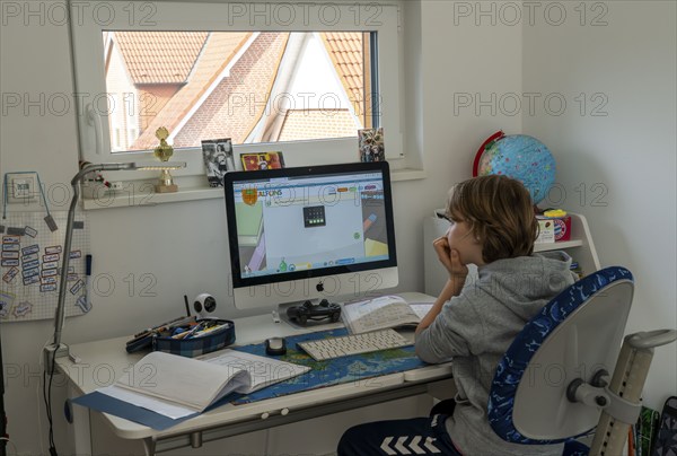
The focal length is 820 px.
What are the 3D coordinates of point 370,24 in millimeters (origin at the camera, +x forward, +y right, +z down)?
(2902, 113, -719)

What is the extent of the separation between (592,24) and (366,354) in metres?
1.44

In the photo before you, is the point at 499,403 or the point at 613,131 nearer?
the point at 499,403

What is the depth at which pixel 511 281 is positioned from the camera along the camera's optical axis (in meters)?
1.85

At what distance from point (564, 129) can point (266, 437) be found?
150cm

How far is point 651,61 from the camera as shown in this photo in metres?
2.60

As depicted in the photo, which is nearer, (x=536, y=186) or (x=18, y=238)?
(x=18, y=238)

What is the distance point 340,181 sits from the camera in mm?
2523

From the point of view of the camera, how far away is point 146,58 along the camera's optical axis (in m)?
2.59

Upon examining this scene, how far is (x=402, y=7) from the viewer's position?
9.64 ft

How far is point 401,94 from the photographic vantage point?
2988 millimetres

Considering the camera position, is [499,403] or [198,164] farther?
[198,164]

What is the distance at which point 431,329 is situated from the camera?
1.98 m

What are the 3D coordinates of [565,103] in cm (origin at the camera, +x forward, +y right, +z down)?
(293, 81, -44)

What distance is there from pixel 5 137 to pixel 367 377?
1.20 m

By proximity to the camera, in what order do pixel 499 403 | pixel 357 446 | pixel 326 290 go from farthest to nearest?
pixel 326 290 → pixel 357 446 → pixel 499 403

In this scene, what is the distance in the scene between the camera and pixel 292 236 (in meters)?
2.47

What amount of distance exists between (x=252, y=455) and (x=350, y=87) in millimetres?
1316

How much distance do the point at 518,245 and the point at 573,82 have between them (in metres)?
1.18

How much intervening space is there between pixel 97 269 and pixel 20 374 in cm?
37

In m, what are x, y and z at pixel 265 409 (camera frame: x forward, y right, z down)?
(1.86, -0.16, 0.41)

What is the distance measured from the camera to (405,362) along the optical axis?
6.92ft

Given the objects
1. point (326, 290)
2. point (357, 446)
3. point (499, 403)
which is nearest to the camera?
point (499, 403)
